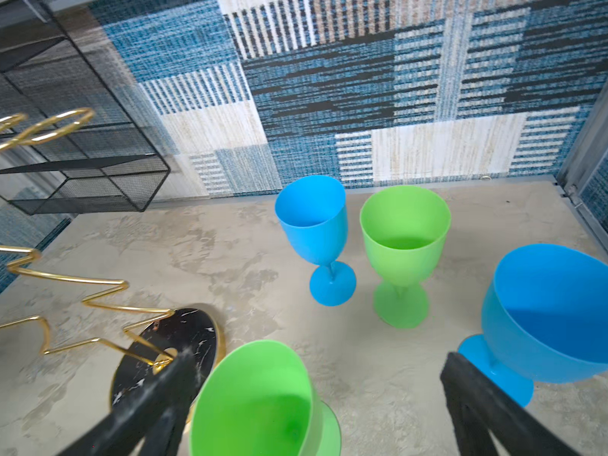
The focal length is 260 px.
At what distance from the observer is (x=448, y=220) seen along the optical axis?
22.7cm

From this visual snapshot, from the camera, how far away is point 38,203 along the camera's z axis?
62.0 centimetres

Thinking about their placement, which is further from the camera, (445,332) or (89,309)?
(89,309)

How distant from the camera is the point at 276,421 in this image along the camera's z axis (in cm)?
24.4

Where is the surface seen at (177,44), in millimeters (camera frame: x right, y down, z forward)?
(-210, -286, 438)

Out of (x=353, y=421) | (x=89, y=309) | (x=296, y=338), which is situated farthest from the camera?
(x=89, y=309)

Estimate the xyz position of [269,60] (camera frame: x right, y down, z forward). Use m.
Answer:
(-0.056, -0.261, 0.429)

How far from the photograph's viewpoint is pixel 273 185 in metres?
0.612

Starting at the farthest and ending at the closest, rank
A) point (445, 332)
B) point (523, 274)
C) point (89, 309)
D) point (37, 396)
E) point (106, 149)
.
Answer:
point (106, 149)
point (89, 309)
point (37, 396)
point (445, 332)
point (523, 274)

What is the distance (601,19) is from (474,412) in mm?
510

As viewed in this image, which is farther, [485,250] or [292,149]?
[292,149]

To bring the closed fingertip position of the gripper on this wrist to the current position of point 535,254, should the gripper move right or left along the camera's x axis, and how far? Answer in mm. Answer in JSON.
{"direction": "right", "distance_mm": 181}

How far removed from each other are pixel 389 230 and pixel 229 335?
27.7cm

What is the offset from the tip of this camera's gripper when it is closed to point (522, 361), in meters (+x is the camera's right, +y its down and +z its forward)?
(0.153, 0.041, 0.082)

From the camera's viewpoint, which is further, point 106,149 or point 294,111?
point 106,149

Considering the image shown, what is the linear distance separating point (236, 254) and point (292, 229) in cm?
25.5

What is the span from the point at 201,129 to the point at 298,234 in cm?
39.6

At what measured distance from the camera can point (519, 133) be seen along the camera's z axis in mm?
422

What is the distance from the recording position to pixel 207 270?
49.1 cm

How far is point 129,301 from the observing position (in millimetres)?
489

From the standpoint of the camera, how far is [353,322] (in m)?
0.359

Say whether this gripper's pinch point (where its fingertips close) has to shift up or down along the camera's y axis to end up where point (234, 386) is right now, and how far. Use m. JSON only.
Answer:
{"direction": "down", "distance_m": 0.067}

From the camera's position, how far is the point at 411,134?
1.528 ft

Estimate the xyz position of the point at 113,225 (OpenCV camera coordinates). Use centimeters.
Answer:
(-47.1, -0.6, 66.7)

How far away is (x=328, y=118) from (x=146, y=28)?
32.4cm

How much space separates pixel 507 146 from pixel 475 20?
21.1cm

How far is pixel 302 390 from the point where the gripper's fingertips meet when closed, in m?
0.158
